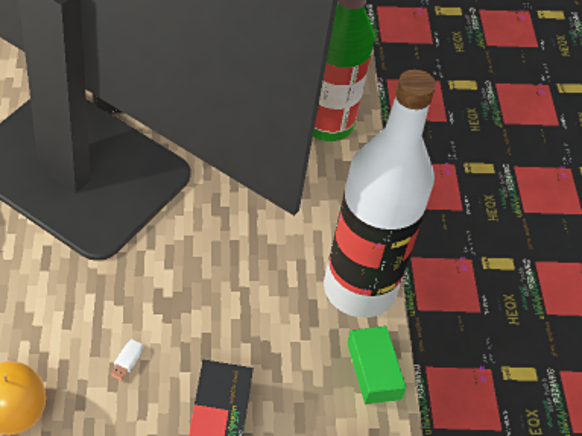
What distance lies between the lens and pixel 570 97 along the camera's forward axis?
2359 millimetres

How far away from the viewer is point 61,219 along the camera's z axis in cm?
114.2

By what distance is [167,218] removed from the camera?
117.1 cm

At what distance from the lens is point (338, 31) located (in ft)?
3.76

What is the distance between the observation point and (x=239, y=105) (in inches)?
37.08

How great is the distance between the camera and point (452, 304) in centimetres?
200.1

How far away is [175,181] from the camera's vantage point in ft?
3.91

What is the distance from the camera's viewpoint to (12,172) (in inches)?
46.22

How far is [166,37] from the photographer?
3.082 feet
